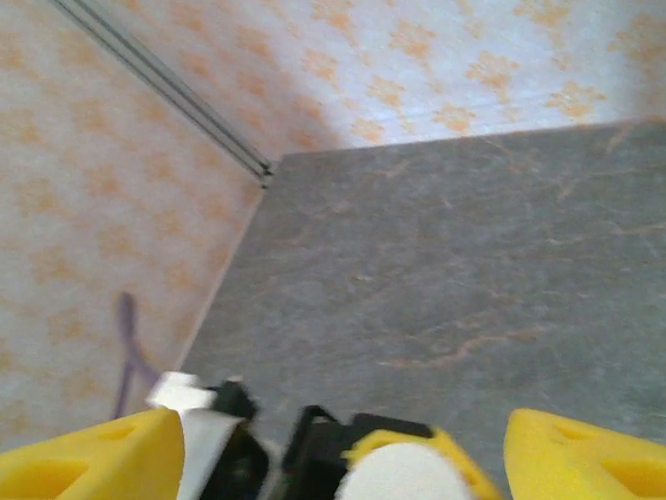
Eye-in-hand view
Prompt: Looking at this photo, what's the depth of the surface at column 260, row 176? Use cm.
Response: Around 91.0cm.

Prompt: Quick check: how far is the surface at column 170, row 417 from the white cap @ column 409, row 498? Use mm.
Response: roughly 81mm

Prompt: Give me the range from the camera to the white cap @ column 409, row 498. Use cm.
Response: Maybe 13.2cm.

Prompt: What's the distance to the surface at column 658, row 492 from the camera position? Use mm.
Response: Its depth is about 69mm.

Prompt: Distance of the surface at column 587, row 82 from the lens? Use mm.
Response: The depth is 468mm.

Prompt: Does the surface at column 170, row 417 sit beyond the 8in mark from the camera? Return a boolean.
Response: false

